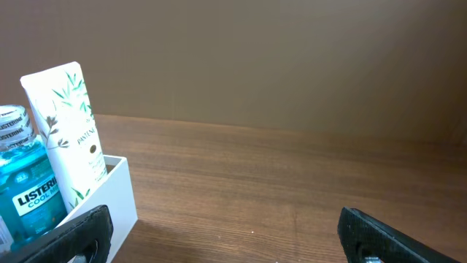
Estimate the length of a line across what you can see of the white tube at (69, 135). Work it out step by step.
True size ~ 5.0 cm
Edge pixels: (45, 144), (95, 127)
Apparent size = sqrt((95 - 45)**2 + (144 - 127)**2) = 53 px
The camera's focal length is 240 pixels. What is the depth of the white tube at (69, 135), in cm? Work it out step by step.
Depth = focal length * true size / apparent size = 240 * 5.0 / 53 = 22.6 cm
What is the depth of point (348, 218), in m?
0.09
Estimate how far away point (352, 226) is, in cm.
8.7
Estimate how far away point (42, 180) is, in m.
0.24
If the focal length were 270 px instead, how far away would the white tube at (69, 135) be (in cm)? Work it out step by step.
Depth = focal length * true size / apparent size = 270 * 5.0 / 53 = 25.5 cm
